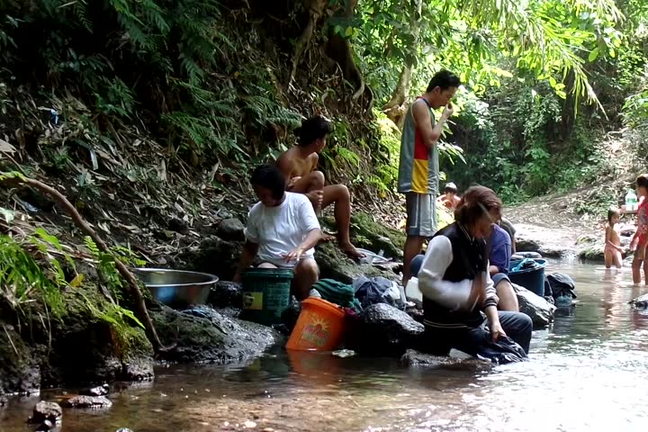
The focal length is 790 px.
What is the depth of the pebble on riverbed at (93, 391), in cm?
389.6
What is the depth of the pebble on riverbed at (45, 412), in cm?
335.4
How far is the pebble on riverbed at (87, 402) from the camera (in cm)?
371.5
